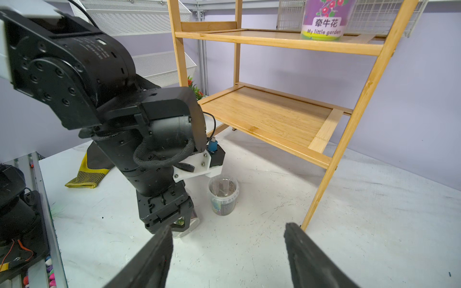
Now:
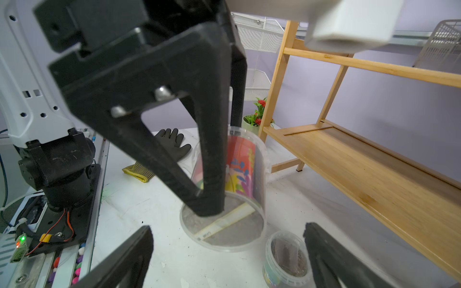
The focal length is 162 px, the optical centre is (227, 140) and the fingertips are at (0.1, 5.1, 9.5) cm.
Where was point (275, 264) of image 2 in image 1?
[214, 196]
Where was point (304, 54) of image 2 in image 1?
[188, 35]
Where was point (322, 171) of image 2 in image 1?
[228, 121]
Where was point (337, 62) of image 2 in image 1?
[208, 38]
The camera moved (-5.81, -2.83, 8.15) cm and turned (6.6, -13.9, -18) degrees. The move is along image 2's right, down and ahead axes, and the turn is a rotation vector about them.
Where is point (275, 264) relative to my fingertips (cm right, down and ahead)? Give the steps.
In image 1: (214, 196)
Lens distortion: small
With the camera's turn undone = (214, 196) rotated by (-6.6, 13.9, 18) degrees = (233, 216)
Disparity in y = 216 - 264 = -48 px
Pixels from centre = 216 - 140 = 76 px
Depth = (focal length · move down - pixels from centre · move ahead) / disparity = (162 · (-2.83) - 76 · 8.15) / (-48) = (-458.46 - 619.4) / (-48) = -1077.86 / (-48) = 22.5 cm
Right of the camera ≈ 6.6 cm
Down from the camera ≈ 16.1 cm
Offset = (right, down, depth) - fingertips = (6.6, 16.1, 22.5) - (0.1, 5.1, 9.5) = (6.5, 11.0, 13.0) cm
Between the fingers? no
